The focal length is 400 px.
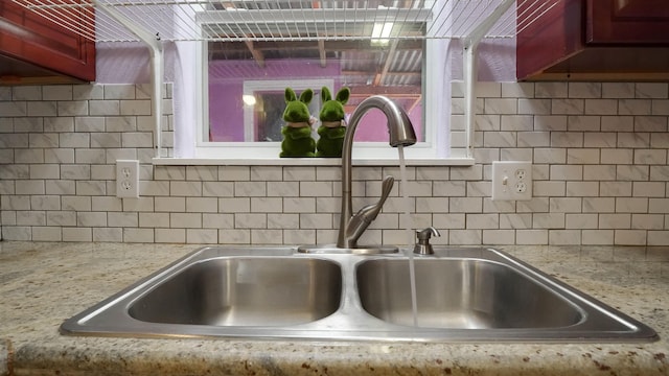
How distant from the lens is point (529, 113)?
1.09 meters

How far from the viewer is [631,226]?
1.10 meters

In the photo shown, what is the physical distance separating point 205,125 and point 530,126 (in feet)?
3.22

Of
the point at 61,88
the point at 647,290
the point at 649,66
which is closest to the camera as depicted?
the point at 647,290

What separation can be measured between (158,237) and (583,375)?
3.42ft

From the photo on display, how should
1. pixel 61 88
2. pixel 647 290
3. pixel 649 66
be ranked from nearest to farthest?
1. pixel 647 290
2. pixel 649 66
3. pixel 61 88

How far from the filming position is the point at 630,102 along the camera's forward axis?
1079 millimetres

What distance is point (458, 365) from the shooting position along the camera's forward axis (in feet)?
1.52

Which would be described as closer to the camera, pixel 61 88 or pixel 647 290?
pixel 647 290

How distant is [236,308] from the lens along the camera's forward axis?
3.17 ft

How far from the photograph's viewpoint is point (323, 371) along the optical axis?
46 centimetres

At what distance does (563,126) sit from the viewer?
3.57 feet

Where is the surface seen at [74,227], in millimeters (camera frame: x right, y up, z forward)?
(-752, -113, 1150)

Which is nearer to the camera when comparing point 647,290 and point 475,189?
point 647,290

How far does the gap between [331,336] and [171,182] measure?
0.79 metres

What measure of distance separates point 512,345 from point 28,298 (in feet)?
2.46

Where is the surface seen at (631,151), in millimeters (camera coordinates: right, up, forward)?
(813, 99, 1087)

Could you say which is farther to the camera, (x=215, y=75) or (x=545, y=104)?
(x=215, y=75)

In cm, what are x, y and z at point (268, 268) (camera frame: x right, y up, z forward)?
(-16, -20, 98)

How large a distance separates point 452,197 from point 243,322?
0.63 meters

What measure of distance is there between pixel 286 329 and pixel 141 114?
34.2 inches

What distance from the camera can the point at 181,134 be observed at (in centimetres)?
118

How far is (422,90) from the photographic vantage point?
1.27 metres
